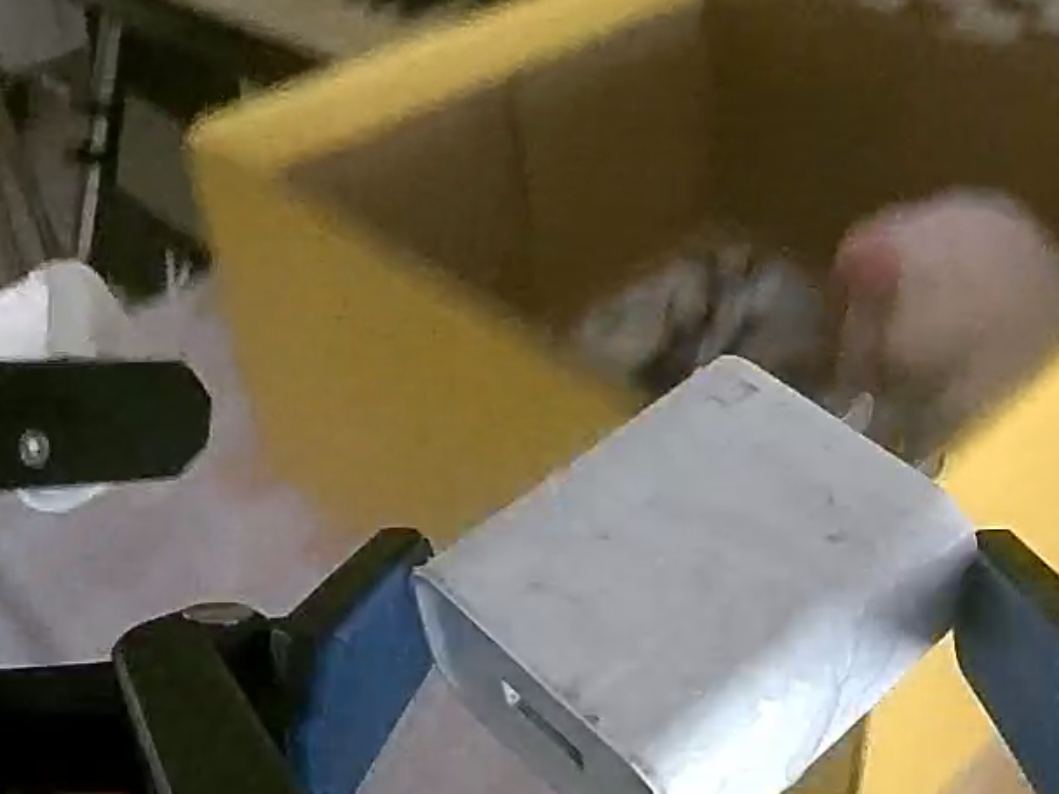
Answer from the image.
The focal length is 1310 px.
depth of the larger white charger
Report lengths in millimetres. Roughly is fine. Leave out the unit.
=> 121
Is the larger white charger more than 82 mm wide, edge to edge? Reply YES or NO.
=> NO
